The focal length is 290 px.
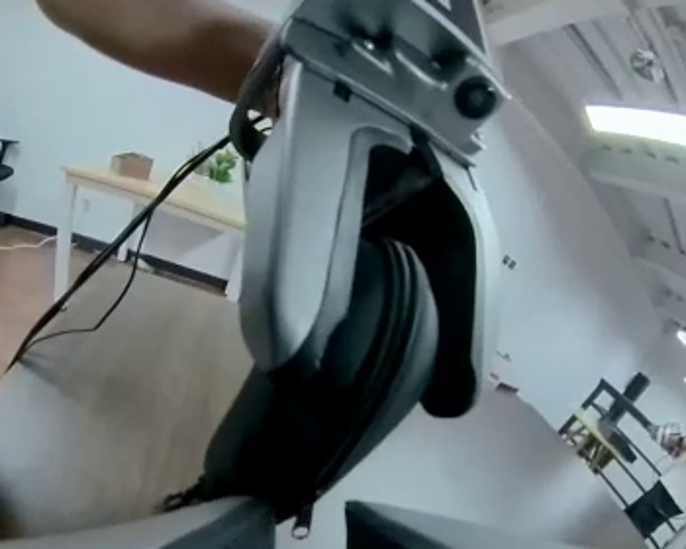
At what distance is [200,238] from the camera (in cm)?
225.1

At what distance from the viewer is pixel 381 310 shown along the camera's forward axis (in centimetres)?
10.5

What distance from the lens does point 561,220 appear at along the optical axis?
9.678 feet

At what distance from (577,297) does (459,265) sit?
4322 millimetres

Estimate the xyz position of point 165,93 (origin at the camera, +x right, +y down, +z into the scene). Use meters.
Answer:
(-1.253, -1.421, 1.915)

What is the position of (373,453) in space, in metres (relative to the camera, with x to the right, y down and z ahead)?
(0.040, 0.207, 0.305)

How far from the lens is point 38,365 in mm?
187

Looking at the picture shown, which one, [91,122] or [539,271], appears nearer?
[91,122]

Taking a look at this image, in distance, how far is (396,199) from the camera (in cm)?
15.1

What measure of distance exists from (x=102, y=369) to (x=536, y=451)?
80.0cm

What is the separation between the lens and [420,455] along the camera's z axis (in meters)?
0.340

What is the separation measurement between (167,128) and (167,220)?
70.7 cm

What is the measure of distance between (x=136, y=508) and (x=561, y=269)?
4053mm

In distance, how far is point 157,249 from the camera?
2.208 metres

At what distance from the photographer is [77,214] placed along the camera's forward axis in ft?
6.111

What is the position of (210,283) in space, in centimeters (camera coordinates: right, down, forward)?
(-111.4, 4.4, 238.2)

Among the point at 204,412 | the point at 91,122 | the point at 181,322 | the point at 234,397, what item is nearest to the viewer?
the point at 204,412

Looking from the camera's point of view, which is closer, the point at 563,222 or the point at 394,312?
the point at 394,312

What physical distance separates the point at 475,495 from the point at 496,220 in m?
2.948

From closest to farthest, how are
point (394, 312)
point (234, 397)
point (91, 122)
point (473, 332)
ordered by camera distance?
1. point (394, 312)
2. point (473, 332)
3. point (234, 397)
4. point (91, 122)

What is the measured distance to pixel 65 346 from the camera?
0.748 ft

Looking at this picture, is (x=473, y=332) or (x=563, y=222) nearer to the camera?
(x=473, y=332)

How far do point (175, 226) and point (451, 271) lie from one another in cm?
248.9
